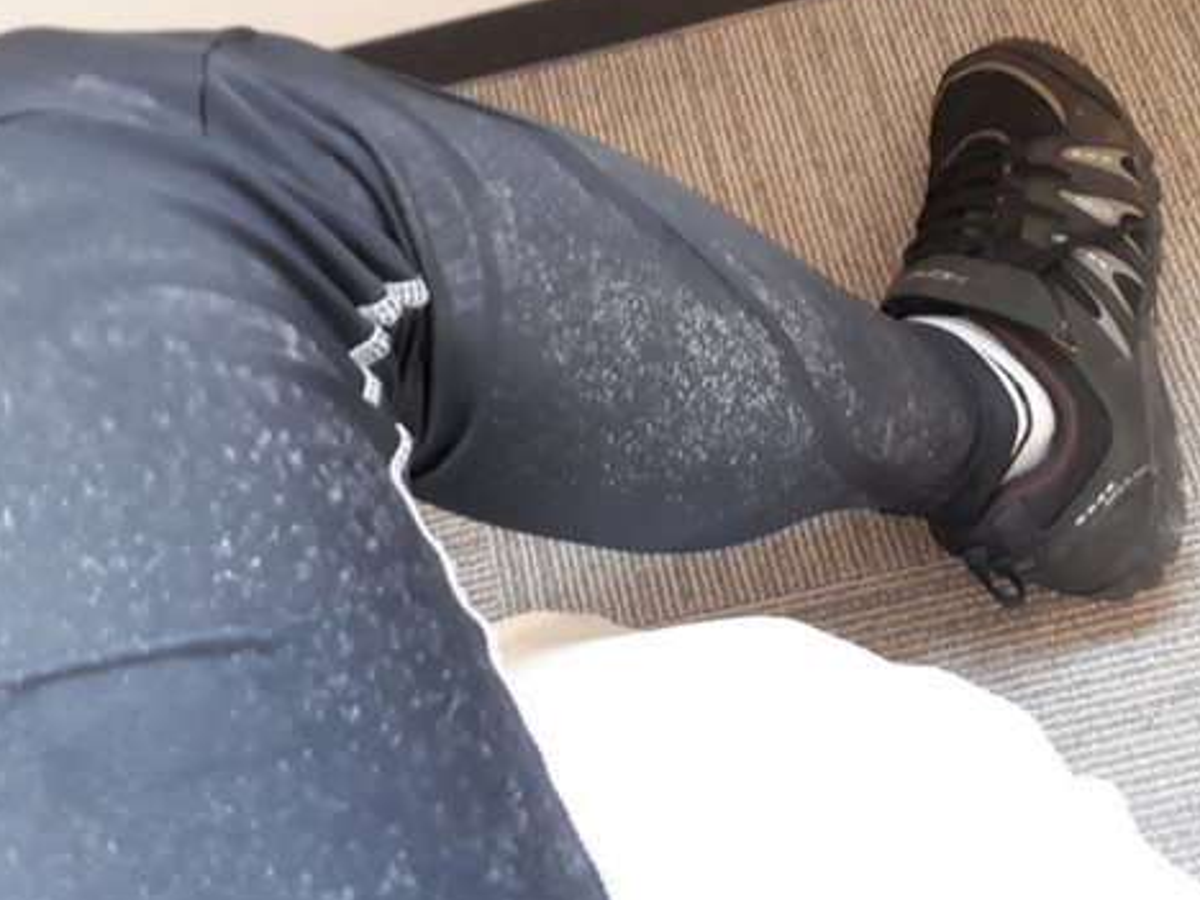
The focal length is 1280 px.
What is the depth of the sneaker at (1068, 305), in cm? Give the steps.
Edge pixels: (1005, 40), (1047, 590)
Actual size across the view ≈ 26.0 cm
Apparent size = √((1047 - 1005)² + (590 - 40)²) = 552 px
Distance from the camera = focal length × actual size / apparent size = 1280 × 26.0 / 552 = 60.3 cm
